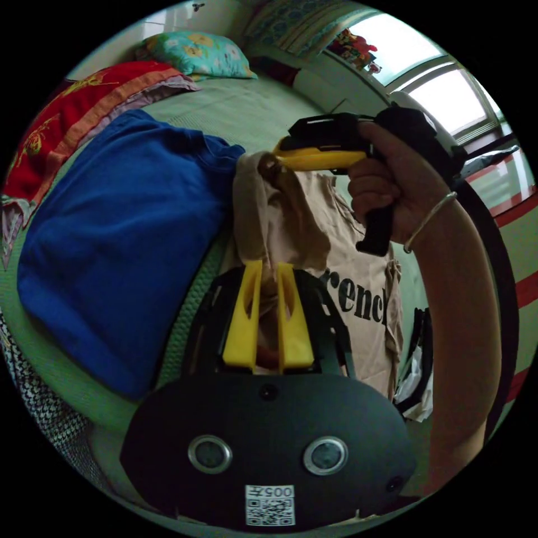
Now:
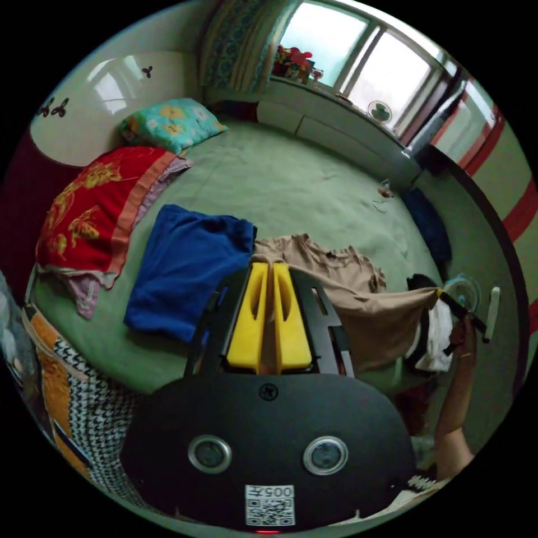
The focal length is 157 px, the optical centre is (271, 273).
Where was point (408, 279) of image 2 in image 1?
[416, 309]
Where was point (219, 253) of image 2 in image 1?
[170, 189]
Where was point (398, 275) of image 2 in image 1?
[406, 302]
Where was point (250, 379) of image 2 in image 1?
on the gripper
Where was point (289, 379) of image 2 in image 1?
on the gripper
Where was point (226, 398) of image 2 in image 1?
on the gripper
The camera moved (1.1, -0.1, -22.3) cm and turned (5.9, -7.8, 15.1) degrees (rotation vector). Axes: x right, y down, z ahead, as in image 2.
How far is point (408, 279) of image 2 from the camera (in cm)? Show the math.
Same point in image 1: (416, 309)
Lens distortion: too large to triangulate
Depth by eye ≈ 65.0 cm
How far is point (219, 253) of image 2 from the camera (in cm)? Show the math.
Same point in image 1: (170, 189)
Lens distortion: too large to triangulate
Depth by eye ≈ 40.6 cm
